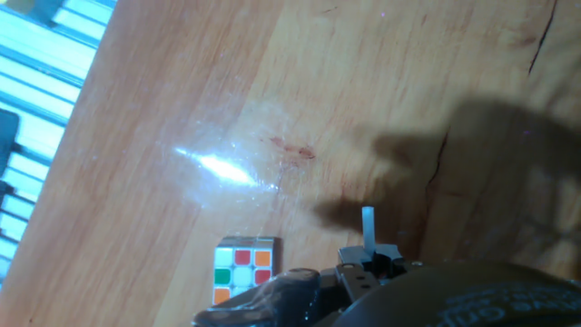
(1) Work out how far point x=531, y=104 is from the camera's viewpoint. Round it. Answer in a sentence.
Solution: Point x=531, y=104 lies at roughly 45 centimeters from the camera.
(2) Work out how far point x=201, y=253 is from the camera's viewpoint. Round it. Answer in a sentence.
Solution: The camera is separated from point x=201, y=253 by 44 centimeters.
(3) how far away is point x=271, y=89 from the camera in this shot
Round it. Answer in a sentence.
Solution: Along the camera's viewing axis, point x=271, y=89 is 44 centimeters out.
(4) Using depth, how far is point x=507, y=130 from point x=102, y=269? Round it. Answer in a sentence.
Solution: The 3D distance between point x=507, y=130 and point x=102, y=269 comes to 46 centimeters.
